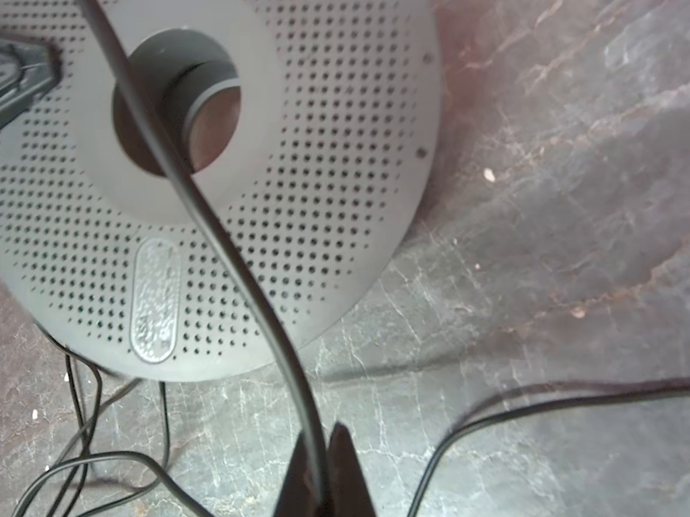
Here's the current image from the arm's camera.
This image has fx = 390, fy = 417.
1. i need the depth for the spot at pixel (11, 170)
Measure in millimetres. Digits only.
150
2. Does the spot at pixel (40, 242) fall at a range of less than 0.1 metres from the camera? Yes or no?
No.
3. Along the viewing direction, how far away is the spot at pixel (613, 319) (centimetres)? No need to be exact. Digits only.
16
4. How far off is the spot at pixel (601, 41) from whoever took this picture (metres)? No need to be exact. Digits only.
0.17
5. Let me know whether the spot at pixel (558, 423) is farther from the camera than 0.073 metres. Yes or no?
Yes.
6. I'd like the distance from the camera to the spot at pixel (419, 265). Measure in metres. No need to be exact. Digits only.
0.19
